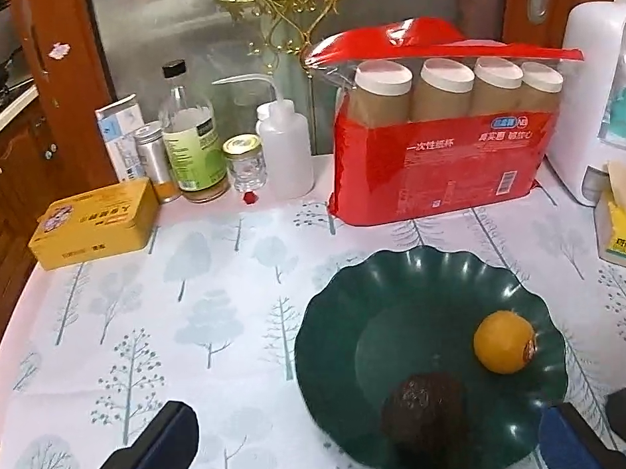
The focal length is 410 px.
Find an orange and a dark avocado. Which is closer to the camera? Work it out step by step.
Orange: at (504, 342), depth ~ 32.4 cm
Dark avocado: at (425, 422), depth ~ 27.3 cm
Comparison: 27.3 < 32.4
Closer to the camera: dark avocado
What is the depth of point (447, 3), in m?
0.49
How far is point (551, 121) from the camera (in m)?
0.42
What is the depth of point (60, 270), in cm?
44.9
